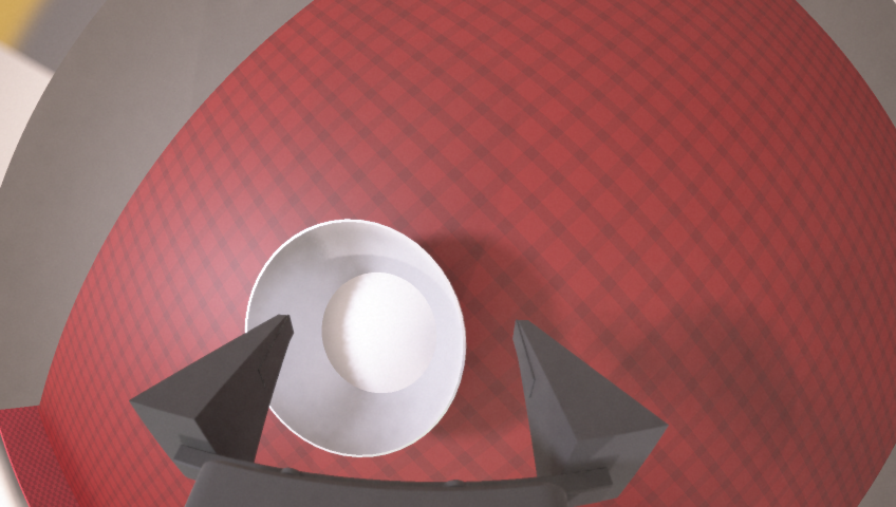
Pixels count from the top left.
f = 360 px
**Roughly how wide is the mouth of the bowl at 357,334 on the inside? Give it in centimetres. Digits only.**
14.4

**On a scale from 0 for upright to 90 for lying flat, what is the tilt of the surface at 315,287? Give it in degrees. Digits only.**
33

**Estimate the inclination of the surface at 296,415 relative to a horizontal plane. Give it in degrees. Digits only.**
82

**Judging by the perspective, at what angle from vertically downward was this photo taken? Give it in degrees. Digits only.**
11

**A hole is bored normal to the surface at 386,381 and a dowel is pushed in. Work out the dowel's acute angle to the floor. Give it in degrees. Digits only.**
90

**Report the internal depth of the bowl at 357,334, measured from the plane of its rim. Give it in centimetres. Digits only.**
6.5

